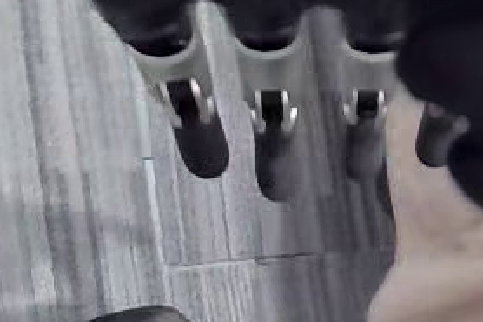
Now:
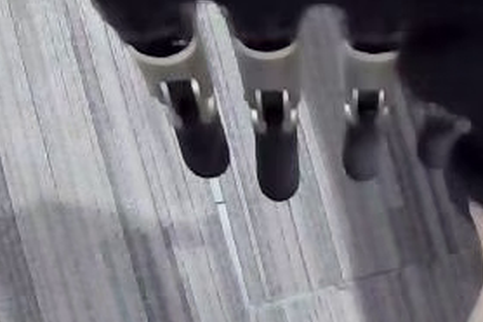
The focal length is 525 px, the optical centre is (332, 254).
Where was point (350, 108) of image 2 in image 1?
on the gripper
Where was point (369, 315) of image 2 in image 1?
[284, 293]
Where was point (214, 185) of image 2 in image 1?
[145, 139]
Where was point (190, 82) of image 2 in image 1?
on the gripper
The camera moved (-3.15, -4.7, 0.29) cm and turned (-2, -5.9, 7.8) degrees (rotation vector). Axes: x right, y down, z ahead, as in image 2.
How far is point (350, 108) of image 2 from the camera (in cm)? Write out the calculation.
Match in image 1: it moves with the camera, so can't triangulate
Depth by eye: about 16.4 cm
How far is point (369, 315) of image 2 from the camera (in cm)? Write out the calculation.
Match in image 1: (284, 293)
Lens distortion: small
With the camera's turn undone = (284, 293) rotated by (2, 5.9, -7.8) degrees = (343, 277)
Disparity in y = 277 - 315 = -38 px
Pixels from centre = 277 - 254 = 23 px
Depth = (focal length * move down - pixels from centre * move ahead) / disparity = (525 * (-4.7) - 23 * 0.29) / (-38) = (-2467.5 - 6.67) / (-38) = -2474.17 / (-38) = 65.1 cm
